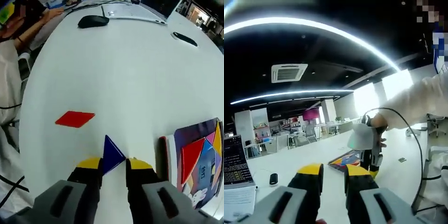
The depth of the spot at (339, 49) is 2.24 m.
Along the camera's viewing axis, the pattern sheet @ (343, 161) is 0.44 m out.
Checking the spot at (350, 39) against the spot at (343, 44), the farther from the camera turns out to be the spot at (343, 44).
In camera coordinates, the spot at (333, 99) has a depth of 5.70 m.
